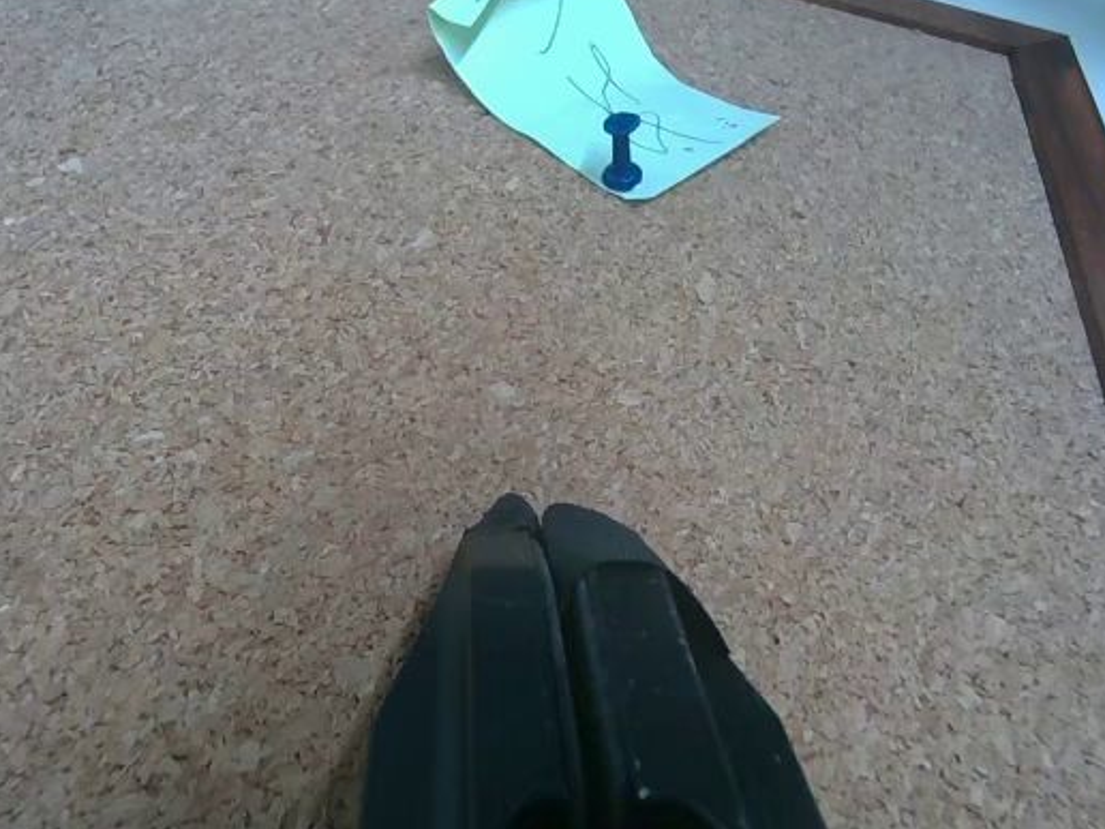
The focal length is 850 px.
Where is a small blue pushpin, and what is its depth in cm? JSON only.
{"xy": [622, 176], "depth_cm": 15.8}
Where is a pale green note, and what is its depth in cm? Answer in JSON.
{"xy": [536, 28], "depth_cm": 18.6}
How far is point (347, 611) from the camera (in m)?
0.098
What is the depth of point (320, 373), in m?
0.119
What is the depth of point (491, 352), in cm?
12.7
